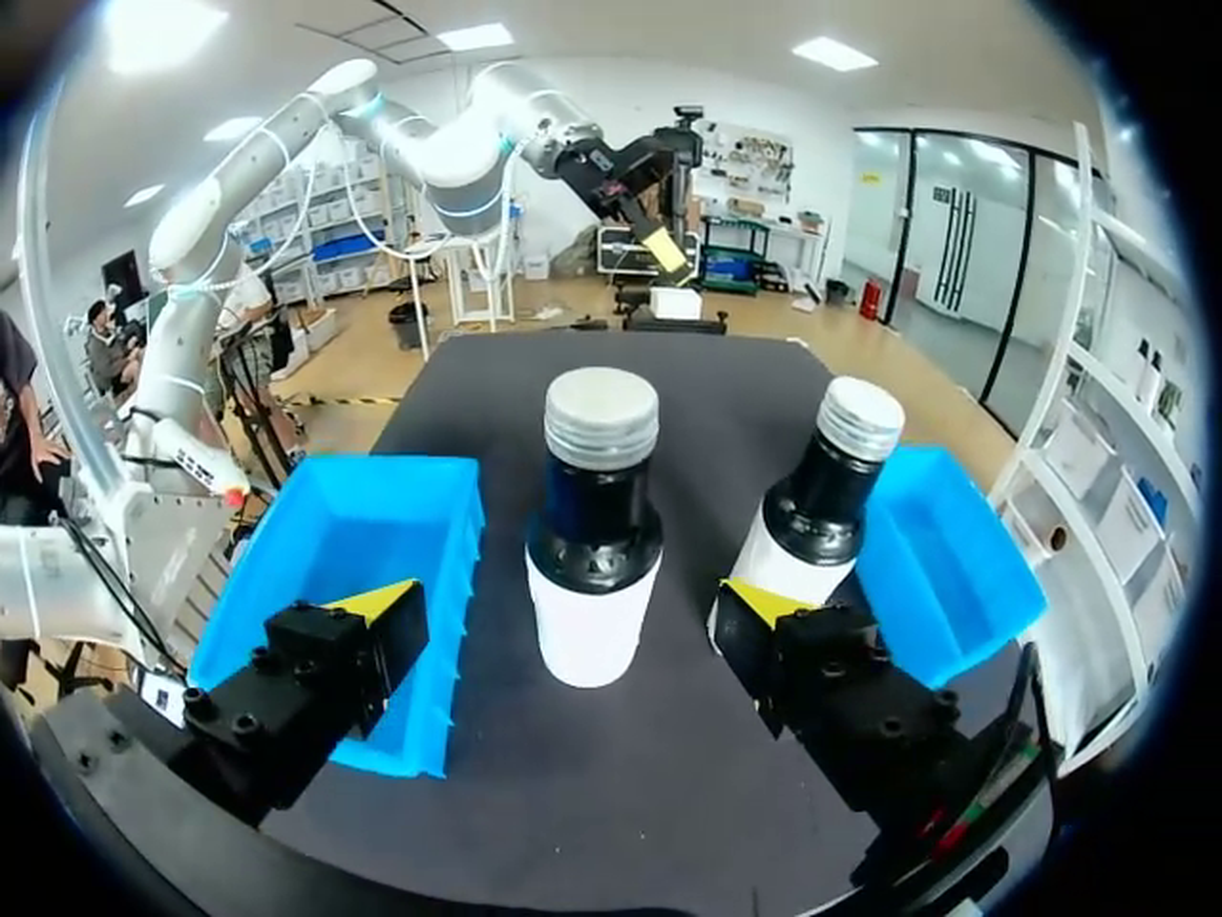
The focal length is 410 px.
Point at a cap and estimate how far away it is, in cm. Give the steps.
Position in the image: (600, 415)
Edge pixels: (545, 419), (657, 419)
Apparent size = 657 − 545 = 112 px
Physical size ≈ 3.7 cm
Distance from the camera = focal length × physical size / apparent size = 410 × 3.7 / 112 = 13.5 cm
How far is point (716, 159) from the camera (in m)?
3.249
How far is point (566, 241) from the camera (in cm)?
372.3
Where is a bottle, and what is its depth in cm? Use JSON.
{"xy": [596, 533], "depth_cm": 14.9}
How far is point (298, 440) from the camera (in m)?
1.643
